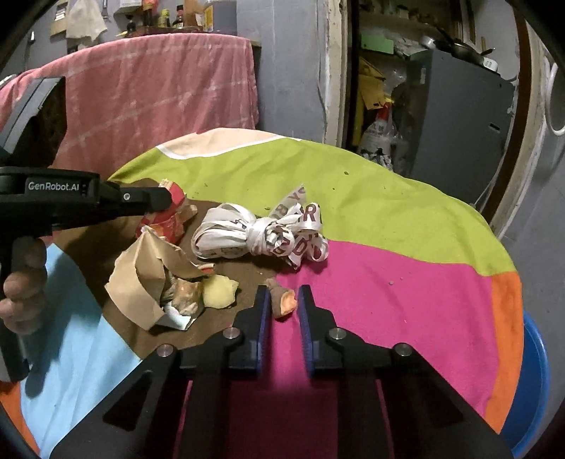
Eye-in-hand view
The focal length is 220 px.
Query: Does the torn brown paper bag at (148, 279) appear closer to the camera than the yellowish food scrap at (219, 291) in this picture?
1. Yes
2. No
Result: 1.
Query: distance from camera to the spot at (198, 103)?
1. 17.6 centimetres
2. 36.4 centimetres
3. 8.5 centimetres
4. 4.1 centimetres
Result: 2.
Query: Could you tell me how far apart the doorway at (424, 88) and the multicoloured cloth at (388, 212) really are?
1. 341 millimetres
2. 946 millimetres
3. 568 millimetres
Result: 2.
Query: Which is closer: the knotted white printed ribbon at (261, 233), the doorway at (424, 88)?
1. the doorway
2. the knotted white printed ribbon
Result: 2.
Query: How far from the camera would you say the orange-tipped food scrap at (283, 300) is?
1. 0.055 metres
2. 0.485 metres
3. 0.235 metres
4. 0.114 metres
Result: 4.
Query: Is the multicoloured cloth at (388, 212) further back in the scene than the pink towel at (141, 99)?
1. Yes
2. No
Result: 2.
